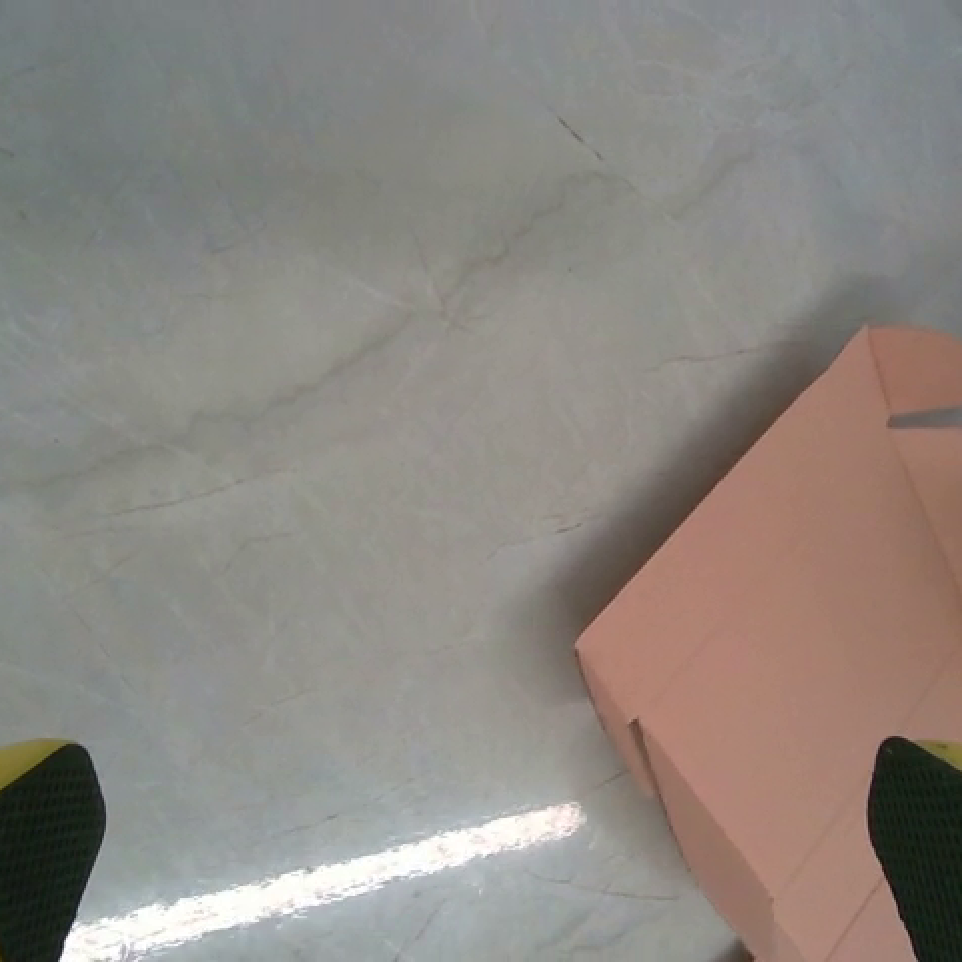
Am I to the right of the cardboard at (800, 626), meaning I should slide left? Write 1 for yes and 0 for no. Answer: 0
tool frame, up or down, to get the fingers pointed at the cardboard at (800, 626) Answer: Down
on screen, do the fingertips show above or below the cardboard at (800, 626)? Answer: Below
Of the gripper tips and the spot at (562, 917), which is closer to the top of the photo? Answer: The gripper tips
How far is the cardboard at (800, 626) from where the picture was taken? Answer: Approximately 11 inches
